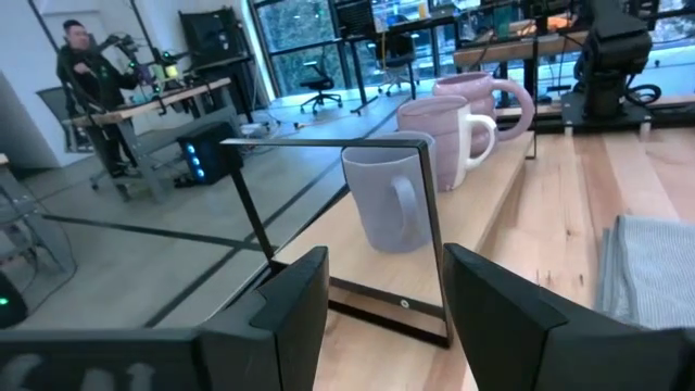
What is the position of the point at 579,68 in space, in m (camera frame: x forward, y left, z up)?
(0.629, -0.413, 0.235)

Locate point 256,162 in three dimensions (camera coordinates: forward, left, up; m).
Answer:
(3.525, 0.941, 0.365)

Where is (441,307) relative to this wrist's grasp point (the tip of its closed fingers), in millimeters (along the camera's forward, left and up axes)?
(163, -60, -66)

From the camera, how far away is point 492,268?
0.085 metres

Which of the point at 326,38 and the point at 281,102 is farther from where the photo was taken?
the point at 281,102

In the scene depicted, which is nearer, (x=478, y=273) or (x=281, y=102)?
(x=478, y=273)

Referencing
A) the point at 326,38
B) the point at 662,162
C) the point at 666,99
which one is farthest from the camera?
the point at 326,38

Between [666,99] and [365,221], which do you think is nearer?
[365,221]

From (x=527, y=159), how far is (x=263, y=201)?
2.292 metres

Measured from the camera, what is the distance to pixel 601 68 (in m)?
0.557

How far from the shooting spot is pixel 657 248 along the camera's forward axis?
320 millimetres

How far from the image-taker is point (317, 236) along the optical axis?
40.0 cm

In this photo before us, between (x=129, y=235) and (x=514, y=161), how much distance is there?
113.24 inches

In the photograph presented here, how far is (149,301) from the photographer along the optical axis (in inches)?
71.97

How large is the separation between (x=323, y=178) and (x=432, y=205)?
260.0cm

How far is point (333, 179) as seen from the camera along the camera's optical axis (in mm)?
2775

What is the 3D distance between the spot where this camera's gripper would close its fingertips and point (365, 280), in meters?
0.215

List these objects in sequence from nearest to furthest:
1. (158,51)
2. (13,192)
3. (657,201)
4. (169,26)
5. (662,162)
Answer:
(657,201), (662,162), (13,192), (158,51), (169,26)

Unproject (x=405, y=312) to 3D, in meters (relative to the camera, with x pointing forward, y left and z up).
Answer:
(0.333, -0.052, -0.107)

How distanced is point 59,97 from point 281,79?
2618 millimetres

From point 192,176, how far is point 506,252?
321.0 cm

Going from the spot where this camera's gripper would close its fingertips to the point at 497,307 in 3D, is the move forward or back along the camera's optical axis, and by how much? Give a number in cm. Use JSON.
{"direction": "back", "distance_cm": 3.7}

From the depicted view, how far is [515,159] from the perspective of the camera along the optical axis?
47.8cm

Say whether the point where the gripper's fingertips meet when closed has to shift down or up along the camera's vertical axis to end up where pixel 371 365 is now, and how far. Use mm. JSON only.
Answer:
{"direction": "down", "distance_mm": 119}

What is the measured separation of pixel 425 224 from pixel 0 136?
5968 mm

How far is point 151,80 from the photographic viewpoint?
9.912ft

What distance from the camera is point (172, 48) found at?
391.8 cm
